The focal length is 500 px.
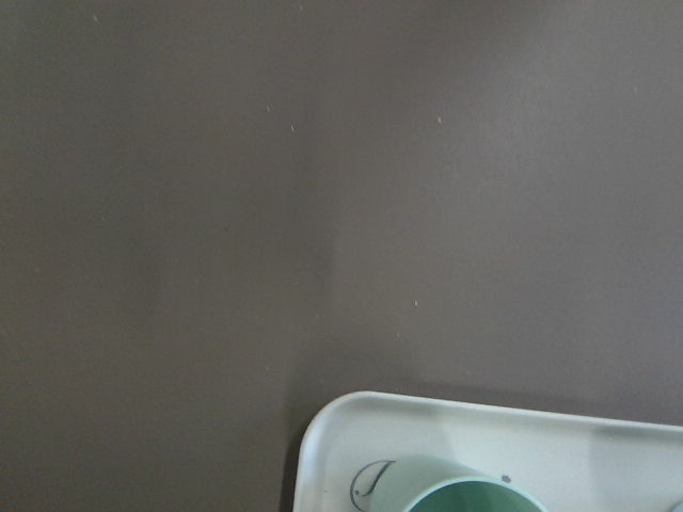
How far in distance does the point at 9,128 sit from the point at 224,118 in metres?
0.12

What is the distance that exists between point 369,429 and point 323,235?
10.9cm

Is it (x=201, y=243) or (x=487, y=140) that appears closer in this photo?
(x=201, y=243)

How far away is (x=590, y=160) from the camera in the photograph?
30.3 centimetres

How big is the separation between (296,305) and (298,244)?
0.03 m

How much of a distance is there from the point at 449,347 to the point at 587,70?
194 millimetres

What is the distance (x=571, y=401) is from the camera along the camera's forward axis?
0.927 feet

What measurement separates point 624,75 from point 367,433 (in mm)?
271

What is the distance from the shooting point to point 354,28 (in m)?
0.30

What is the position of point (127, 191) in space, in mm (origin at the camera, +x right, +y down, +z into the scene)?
(-118, -37, 274)

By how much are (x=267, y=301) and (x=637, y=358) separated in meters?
0.22

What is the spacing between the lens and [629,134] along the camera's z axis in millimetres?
308

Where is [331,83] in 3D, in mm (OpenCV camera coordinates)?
(-6, -104, 293)

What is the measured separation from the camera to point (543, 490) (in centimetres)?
27.3

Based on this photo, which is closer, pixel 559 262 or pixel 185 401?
pixel 185 401

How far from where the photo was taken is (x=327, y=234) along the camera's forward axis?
0.28 m

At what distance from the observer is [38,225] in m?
0.27

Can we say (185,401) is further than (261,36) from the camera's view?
No

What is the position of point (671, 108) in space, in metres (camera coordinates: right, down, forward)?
(0.209, -0.096, 0.313)

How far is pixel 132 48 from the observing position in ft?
0.93

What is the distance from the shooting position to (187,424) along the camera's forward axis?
261 millimetres
